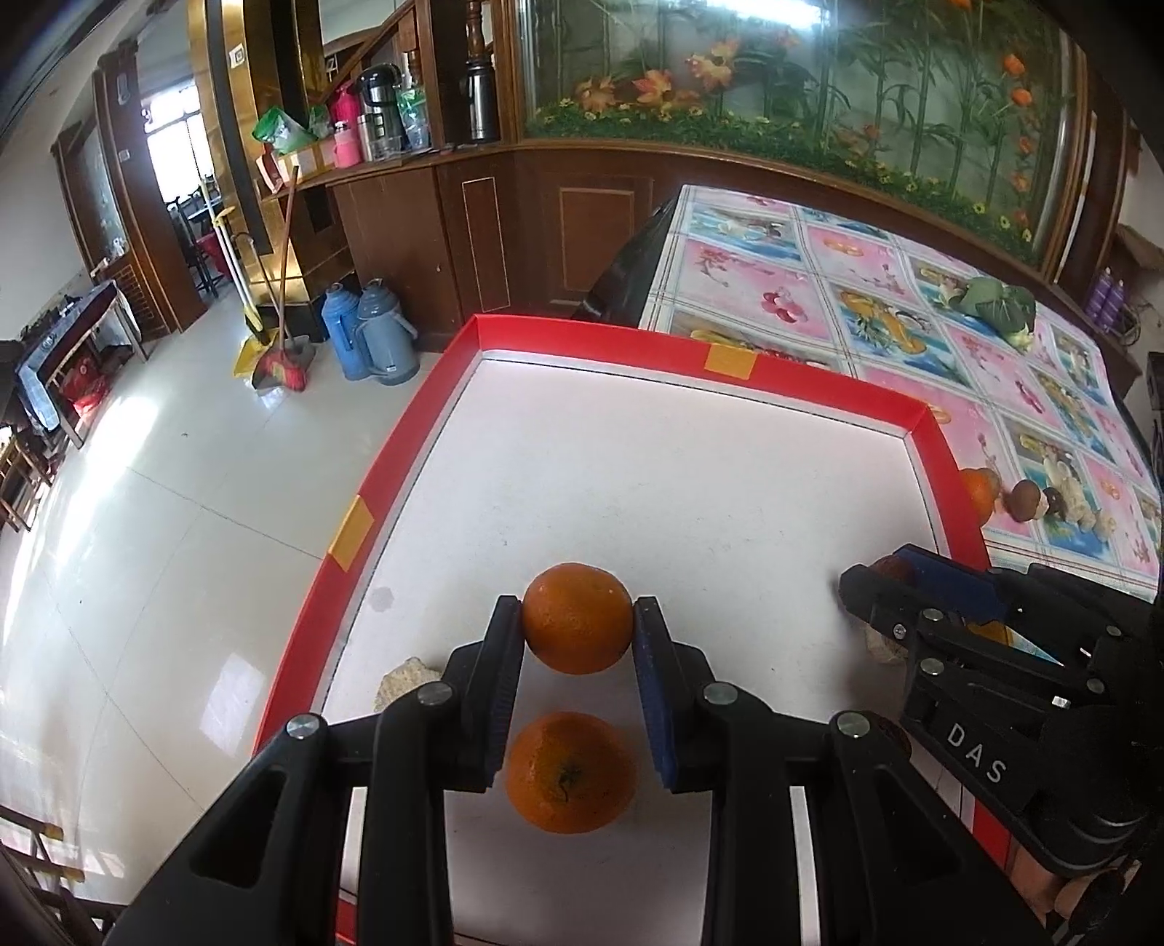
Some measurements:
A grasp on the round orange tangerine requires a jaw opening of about 2.8 cm.
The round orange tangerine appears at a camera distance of 10.9 cm.
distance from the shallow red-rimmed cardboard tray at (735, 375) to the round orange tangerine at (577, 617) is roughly 15.9 cm
